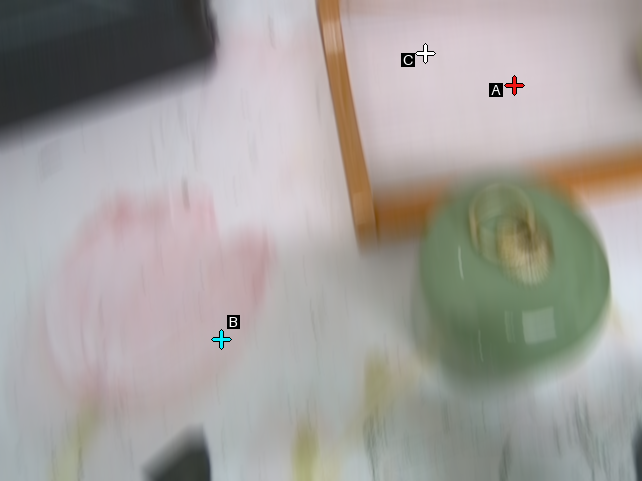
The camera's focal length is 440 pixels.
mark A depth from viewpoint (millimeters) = 276
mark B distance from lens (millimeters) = 242
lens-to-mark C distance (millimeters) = 294
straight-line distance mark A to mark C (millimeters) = 66
